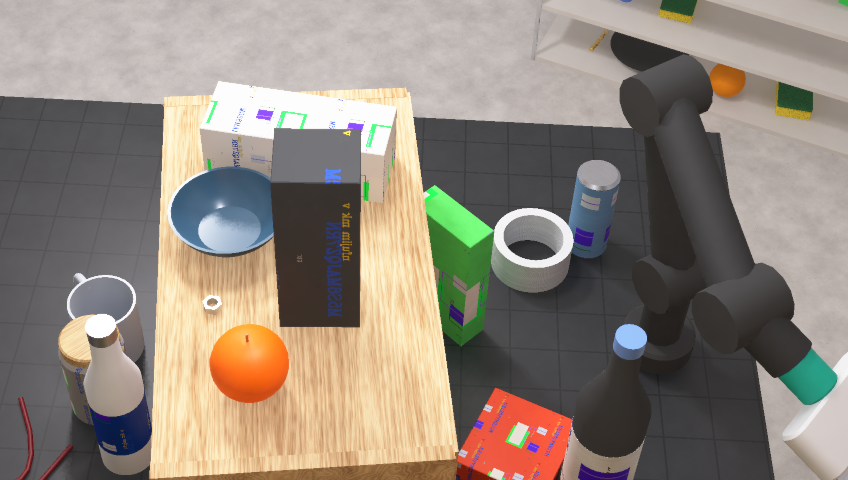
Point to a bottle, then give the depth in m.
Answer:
(116, 400), 1.420 m

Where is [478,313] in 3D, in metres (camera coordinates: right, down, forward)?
(0.065, 0.088, 1.641)

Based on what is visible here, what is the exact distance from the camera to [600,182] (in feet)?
5.47

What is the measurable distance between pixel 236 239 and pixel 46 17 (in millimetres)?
1864

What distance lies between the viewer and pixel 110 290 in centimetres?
162.0

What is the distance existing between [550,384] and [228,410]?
52.0 centimetres

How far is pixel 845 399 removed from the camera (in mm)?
1325

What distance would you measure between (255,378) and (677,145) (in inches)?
19.81

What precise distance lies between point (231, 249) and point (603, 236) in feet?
1.87

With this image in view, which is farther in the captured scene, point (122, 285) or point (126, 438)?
point (122, 285)

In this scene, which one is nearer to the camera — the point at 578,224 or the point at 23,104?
the point at 578,224

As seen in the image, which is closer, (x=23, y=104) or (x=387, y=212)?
(x=387, y=212)

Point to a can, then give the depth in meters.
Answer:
[593, 207], 1.685 meters

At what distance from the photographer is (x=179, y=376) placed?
1245mm

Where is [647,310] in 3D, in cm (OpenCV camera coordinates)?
(26.1, 8.2, 160.3)

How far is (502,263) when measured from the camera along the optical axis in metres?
1.71

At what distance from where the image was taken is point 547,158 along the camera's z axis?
6.170 ft

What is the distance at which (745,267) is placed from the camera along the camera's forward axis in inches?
52.30

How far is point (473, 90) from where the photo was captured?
2.92m
